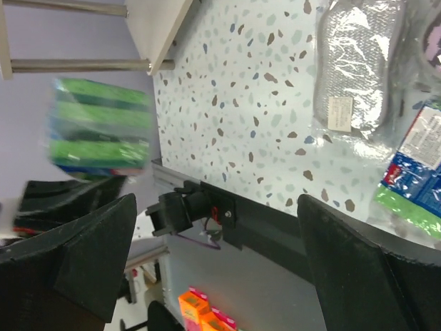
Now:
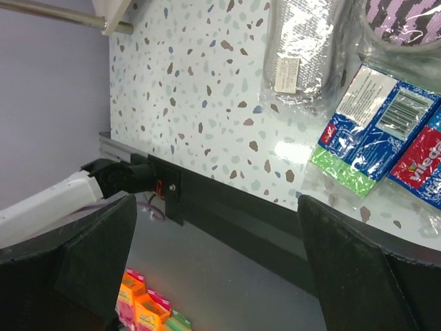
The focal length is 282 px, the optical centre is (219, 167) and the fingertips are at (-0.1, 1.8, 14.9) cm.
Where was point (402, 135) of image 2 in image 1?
out of view
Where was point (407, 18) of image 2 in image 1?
out of view
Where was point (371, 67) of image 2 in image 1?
[435, 107]
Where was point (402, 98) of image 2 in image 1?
out of view
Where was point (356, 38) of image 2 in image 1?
[413, 72]
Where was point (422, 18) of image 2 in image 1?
out of view
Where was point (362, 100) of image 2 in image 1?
[429, 142]
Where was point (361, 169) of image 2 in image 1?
[433, 210]
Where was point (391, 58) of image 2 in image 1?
out of view
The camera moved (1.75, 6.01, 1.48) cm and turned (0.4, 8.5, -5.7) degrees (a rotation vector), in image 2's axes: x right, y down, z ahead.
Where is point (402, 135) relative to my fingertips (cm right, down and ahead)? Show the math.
Same point in image 1: out of view, so can't triangulate
Depth by eye ≈ 25.2 cm
Right of the camera ≈ 16.6 cm
Down from the camera ≈ -2.9 cm
From the fingertips = (right, down, depth) - fingertips = (16.6, -2.9, 25.2) - (-0.1, 1.8, 14.9) = (16.7, -4.7, 10.3) cm
Between the fingers? no
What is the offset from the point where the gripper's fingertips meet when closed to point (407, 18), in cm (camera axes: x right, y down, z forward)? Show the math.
Same point in image 1: out of view, so can't triangulate
Depth by eye ≈ 24.0 cm
Right of the camera ≈ 16.3 cm
Down from the camera ≈ -12.9 cm
From the fingertips = (right, down, depth) - fingertips = (16.3, -12.9, 24.0) - (-0.1, 1.8, 14.9) = (16.4, -14.7, 9.1) cm
Between the fingers? no
